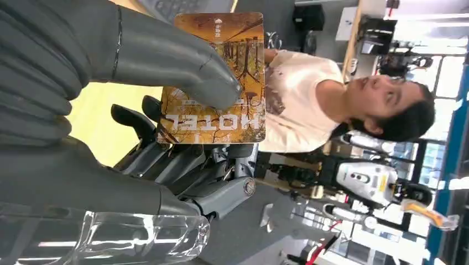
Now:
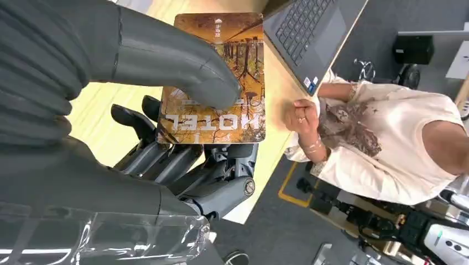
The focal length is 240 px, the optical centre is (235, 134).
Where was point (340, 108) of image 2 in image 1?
hidden
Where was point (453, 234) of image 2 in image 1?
[355, 168]
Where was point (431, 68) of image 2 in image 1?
[325, 33]
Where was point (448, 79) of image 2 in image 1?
[338, 42]
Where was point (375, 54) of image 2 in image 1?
[279, 25]
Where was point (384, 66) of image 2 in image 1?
[288, 35]
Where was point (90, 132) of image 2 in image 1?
out of view
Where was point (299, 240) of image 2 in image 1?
[243, 207]
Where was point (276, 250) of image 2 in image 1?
[223, 222]
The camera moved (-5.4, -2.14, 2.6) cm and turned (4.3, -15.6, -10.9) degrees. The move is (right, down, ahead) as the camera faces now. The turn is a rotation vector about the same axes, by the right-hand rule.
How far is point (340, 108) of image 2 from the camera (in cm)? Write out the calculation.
In image 1: hidden, so can't triangulate
Depth ≈ 87.8 cm
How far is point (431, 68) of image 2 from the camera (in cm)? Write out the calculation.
In image 1: (325, 33)
Lens distortion: small
With the camera's turn undone = (325, 33) rotated by (-4.3, 15.6, 10.9) degrees = (426, 67)
Shift in x = 426 - 431 = -5 px, too small to triangulate
Depth ≈ 233.5 cm
